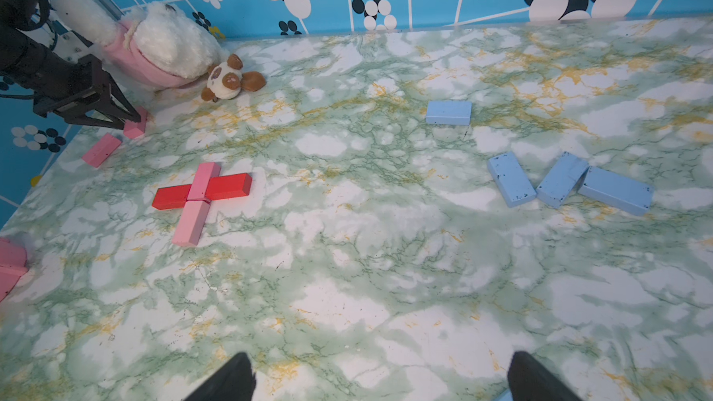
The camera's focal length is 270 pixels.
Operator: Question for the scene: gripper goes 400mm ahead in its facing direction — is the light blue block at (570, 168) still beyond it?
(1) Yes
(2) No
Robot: 2
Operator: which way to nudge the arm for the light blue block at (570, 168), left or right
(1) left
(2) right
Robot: 2
